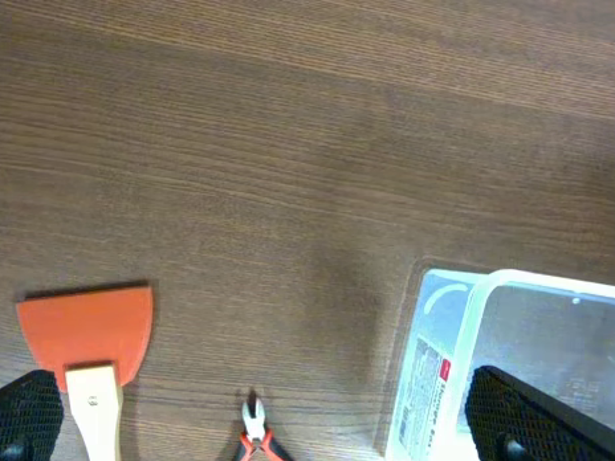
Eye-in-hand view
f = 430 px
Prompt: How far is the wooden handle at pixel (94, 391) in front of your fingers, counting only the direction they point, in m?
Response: 0.158 metres along the approach axis.

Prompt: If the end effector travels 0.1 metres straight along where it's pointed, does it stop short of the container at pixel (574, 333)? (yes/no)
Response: yes

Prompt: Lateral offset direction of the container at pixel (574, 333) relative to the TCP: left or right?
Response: Right, judging by the image.

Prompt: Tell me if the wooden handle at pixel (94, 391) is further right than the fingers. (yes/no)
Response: no

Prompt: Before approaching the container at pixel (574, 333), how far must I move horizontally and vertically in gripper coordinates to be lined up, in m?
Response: The in-plane displacement from the gripper axis to the container at pixel (574, 333) amounts to 0.248 metres to the right and 0.147 metres down.

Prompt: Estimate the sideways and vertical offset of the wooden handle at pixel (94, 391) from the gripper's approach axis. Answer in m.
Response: Go 0.125 metres to the left and 0.163 metres down.

